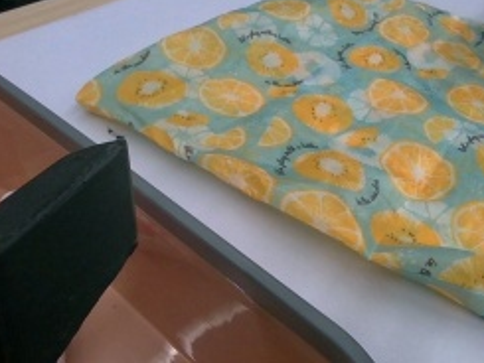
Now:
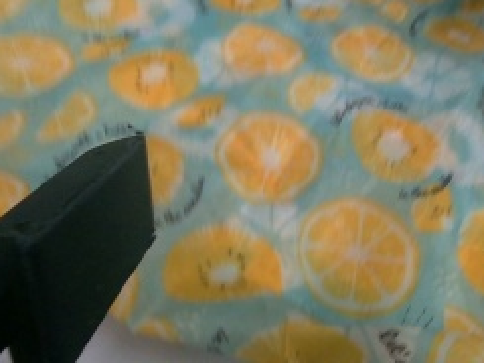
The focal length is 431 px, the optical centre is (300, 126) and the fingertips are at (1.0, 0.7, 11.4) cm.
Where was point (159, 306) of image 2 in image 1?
[377, 248]
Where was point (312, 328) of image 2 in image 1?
out of view
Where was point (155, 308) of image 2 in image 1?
[375, 248]
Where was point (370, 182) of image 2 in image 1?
out of view
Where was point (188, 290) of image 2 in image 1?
[391, 243]
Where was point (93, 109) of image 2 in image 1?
[290, 130]
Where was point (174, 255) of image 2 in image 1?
[373, 223]
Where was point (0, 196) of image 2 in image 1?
[261, 176]
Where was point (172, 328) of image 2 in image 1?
[396, 257]
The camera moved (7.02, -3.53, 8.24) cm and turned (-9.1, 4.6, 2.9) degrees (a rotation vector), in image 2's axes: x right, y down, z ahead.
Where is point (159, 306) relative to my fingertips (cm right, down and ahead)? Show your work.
In image 1: (377, 248)
Lens distortion: small
Corrected for the turn = (377, 248) rotated by (9.1, -4.6, -2.9) degrees = (344, 173)
Disparity in x = 344 - 159 = 185 px
Pixels from centre = 344 - 300 = 44 px
Depth = (focal length * move right - pixels from centre * move ahead) / disparity = (431 * 7.02 - 44 * 8.24) / 185 = (3025.62 - 362.56) / 185 = 2663.06 / 185 = 14.4 cm
Right of the camera = (x - centre x) * depth / focal length = (159 - 300) * 14.4 / 431 = -4.7 cm
Down from the camera = (y - centre y) * depth / focal length = (306 - 126) * 14.4 / 431 = 6.0 cm
Offset = (right, down, depth) - fingertips = (-4.7, 6.0, 14.4) - (1.0, 0.7, 11.4) = (-5.7, 5.3, 3.0) cm
Between the fingers? no
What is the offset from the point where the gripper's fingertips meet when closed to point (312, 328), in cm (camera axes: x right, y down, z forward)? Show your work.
In image 1: out of view, so can't triangulate
Estimated depth: about 13.7 cm
Right of the camera = (x - centre x) * depth / focal length = (312 - 300) * 13.7 / 431 = 0.4 cm
Down from the camera = (y - centre y) * depth / focal length = (328 - 126) * 13.7 / 431 = 6.4 cm
Offset = (right, down, depth) - fingertips = (0.4, 6.4, 13.7) - (1.0, 0.7, 11.4) = (-0.6, 5.7, 2.3) cm
Between the fingers? no
